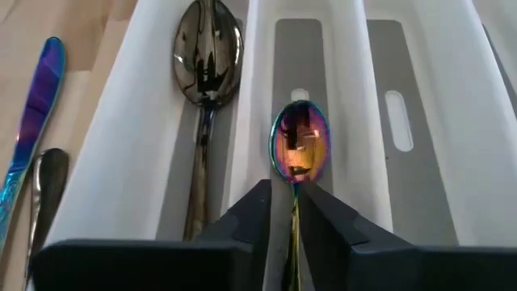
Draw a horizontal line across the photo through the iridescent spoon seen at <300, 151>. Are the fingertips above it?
No

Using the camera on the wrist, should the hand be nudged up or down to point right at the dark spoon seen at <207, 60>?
Up

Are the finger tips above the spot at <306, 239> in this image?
Yes

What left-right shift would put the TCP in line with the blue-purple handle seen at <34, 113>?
Left by 6.3 inches

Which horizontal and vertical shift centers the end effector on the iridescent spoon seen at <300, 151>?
Right by 0.4 inches, up by 0.3 inches

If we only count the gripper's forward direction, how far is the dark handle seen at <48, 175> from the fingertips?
1.6 inches

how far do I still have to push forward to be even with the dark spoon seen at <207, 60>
2.4 inches

